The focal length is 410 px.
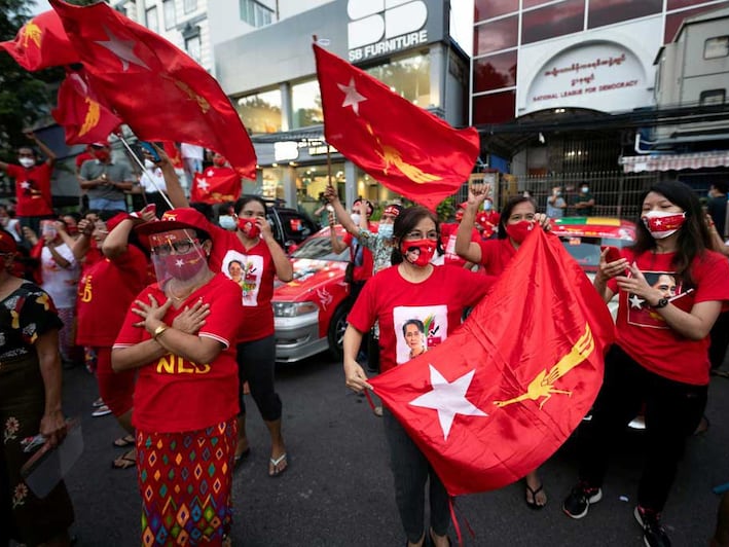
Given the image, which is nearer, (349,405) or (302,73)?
(349,405)

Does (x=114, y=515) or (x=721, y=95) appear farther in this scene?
(x=721, y=95)

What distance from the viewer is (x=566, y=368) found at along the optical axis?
7.22ft

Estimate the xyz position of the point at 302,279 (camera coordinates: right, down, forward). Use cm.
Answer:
(-85, 8, 558)

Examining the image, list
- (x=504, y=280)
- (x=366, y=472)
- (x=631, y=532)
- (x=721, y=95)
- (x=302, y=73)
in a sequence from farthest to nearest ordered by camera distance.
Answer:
1. (x=302, y=73)
2. (x=721, y=95)
3. (x=366, y=472)
4. (x=631, y=532)
5. (x=504, y=280)

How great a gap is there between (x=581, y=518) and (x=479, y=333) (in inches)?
69.2

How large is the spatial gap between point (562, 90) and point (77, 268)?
19958mm

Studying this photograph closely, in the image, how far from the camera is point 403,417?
6.49 ft

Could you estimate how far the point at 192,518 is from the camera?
6.57 feet

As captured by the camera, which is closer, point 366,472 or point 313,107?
point 366,472

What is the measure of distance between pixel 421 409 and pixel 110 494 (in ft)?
8.99

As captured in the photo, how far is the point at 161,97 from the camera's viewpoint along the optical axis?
3.15 meters

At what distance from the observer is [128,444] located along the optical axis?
372cm

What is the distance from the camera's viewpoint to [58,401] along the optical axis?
231 centimetres

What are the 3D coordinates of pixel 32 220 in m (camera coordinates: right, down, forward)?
(-5.59, -0.89, 6.62)

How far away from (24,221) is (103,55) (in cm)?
533

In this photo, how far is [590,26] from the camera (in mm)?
17466

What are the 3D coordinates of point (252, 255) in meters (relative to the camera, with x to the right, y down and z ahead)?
(-0.91, -0.15, 3.28)

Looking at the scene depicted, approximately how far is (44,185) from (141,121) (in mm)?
4791

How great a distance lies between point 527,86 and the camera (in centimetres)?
1895

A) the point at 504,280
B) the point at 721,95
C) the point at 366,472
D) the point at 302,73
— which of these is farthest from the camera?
the point at 302,73

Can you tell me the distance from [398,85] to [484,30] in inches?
207

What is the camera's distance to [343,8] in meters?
18.8
